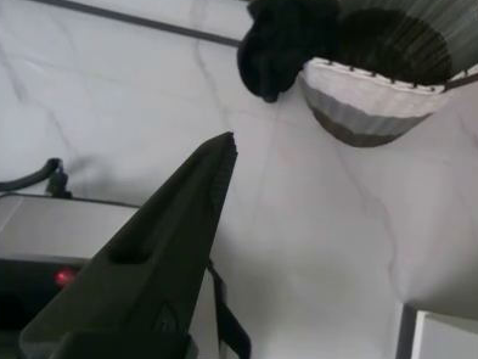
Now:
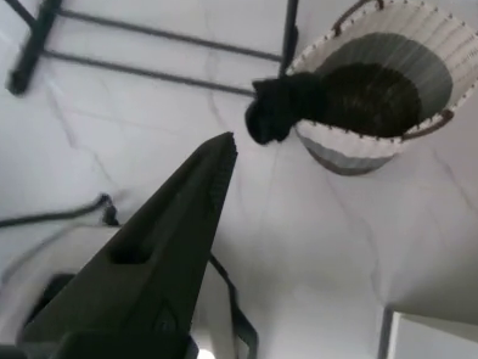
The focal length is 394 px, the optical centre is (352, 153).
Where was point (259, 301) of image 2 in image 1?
[252, 297]
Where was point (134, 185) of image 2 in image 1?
[98, 152]
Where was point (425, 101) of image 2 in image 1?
[456, 57]
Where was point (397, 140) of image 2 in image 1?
[438, 89]
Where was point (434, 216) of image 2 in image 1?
[462, 197]
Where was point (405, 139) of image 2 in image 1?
[449, 88]
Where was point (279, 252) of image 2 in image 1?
[277, 237]
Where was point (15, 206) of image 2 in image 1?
out of view
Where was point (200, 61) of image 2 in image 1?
[183, 5]
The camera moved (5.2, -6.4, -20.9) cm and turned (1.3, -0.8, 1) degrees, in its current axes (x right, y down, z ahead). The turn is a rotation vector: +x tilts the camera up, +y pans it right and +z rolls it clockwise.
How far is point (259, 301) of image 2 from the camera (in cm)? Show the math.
Match in image 1: (252, 297)
Lens distortion: small
Corrected for the turn = (252, 297) rotated by (-1.3, 0.8, -1) degrees = (260, 308)
Disparity in y = 308 - 301 = 7 px, too small to triangulate
Estimated depth: about 111.1 cm
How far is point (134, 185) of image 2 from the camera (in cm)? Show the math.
Match in image 1: (98, 152)
Lens distortion: small
Corrected for the turn = (98, 152) rotated by (-1.3, 0.8, -1) degrees = (106, 165)
Disparity in x = 106 - 134 = -28 px
Pixels from centre = 106 - 352 = -246 px
Depth = (focal length * move right - pixels from centre * move ahead) / disparity = (394 * 5.2 - (-246) * (-20.9)) / (-28) = (2048.8 - 5141.4) / (-28) = -3092.6 / (-28) = 110.5 cm
